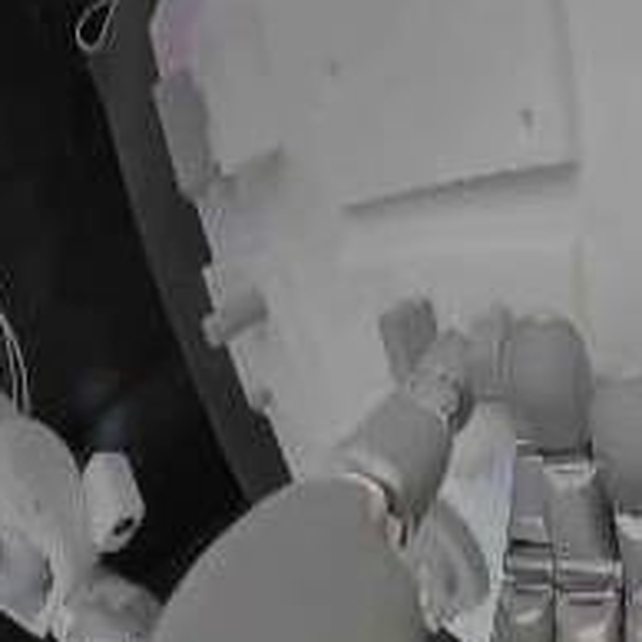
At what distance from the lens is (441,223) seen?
0.490 feet

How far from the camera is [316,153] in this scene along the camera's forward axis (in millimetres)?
201

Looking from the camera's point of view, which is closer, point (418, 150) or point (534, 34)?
point (534, 34)

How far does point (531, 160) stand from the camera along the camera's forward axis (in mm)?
104

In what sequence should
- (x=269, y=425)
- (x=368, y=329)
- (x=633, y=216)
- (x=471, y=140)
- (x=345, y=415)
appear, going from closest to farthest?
(x=633, y=216) → (x=471, y=140) → (x=368, y=329) → (x=345, y=415) → (x=269, y=425)

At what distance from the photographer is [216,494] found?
1418 millimetres

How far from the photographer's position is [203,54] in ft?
0.765

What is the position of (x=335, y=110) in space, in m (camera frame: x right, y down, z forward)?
(0.003, -0.063, 0.169)

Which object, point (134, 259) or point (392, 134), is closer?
point (392, 134)

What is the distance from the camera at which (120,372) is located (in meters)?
1.246

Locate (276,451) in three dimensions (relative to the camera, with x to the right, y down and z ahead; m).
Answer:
(-0.047, 0.102, 0.449)

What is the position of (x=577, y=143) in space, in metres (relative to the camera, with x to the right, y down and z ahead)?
(0.059, -0.039, 0.098)

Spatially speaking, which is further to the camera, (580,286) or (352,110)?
(352,110)

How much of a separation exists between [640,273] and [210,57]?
213mm

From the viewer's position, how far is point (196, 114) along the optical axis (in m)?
0.266

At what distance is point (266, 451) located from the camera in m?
0.489

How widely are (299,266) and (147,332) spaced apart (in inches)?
43.74

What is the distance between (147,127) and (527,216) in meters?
0.417

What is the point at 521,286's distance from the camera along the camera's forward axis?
0.118 m

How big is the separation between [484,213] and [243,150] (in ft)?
0.451

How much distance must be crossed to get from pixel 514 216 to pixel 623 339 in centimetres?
4.3

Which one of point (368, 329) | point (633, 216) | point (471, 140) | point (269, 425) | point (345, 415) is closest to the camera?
point (633, 216)

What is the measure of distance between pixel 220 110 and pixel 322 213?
0.078 meters
